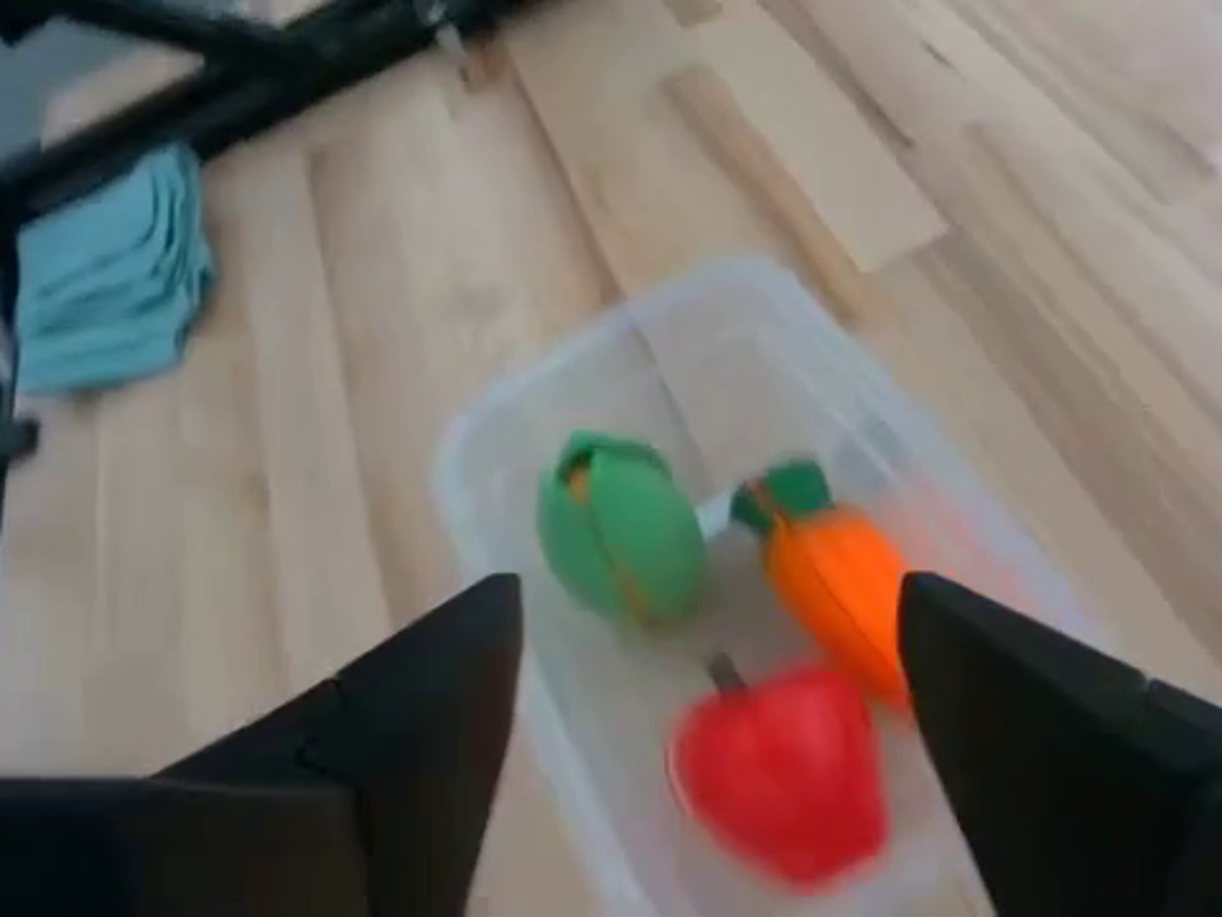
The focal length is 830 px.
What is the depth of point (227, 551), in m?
0.36
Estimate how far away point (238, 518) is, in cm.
36.9
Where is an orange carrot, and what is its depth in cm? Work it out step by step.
Location: (849, 579)
Edge pixels: (797, 620), (887, 541)
Size in the image = sqrt((887 - 797)^2 + (620 - 541)^2) = 120 px
Physical size: about 3.7 cm
Depth = focal length * physical size / size in the image = 830 * 3.7 / 120 = 25.6 cm
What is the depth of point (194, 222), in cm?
46.1
